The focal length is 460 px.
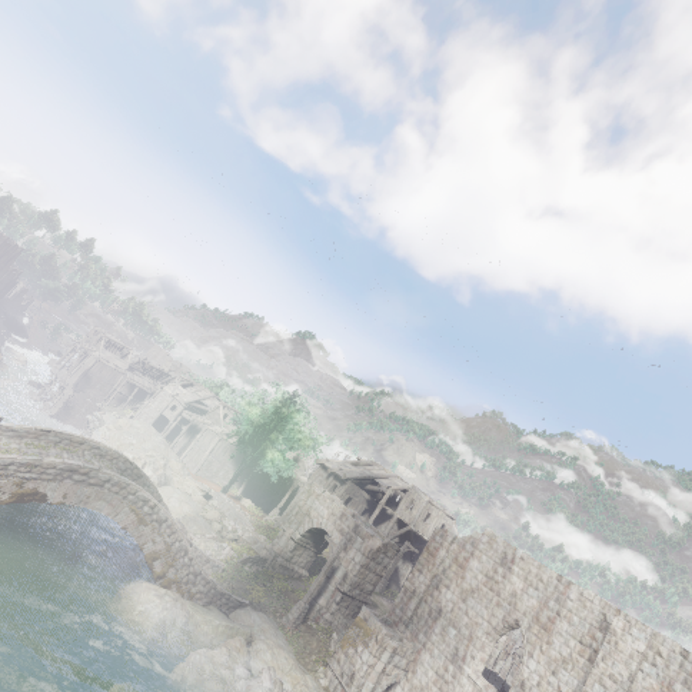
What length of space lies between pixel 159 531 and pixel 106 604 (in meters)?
3.54

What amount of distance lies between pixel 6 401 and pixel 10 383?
733 centimetres

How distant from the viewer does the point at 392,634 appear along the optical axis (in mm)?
22202

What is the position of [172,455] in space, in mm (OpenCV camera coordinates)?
(-18445, 11734, 49455)

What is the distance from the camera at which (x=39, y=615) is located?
17.6m

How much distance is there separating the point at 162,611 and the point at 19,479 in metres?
8.32

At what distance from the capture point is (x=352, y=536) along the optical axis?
96.1ft

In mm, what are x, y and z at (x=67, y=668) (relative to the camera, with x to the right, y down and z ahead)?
(-9496, 11067, 16031)

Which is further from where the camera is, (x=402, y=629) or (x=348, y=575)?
(x=348, y=575)

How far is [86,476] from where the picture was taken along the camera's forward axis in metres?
19.5

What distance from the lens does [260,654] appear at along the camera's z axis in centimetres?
2219

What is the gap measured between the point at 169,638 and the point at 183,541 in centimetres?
397

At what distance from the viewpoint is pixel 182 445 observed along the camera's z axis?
5998 centimetres

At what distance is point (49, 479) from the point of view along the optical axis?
739 inches

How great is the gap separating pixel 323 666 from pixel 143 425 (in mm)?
37454

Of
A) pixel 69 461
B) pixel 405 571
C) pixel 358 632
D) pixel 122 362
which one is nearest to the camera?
pixel 69 461

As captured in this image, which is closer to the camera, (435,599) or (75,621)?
(75,621)

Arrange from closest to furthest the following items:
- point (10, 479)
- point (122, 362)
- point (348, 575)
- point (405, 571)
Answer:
1. point (10, 479)
2. point (348, 575)
3. point (405, 571)
4. point (122, 362)

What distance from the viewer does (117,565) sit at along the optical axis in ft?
77.8

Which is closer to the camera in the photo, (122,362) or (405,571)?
(405,571)

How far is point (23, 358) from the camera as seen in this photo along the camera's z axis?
6388 centimetres

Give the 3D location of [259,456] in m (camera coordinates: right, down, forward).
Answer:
(-9.21, 11.99, 49.61)

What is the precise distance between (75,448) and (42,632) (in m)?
8.08
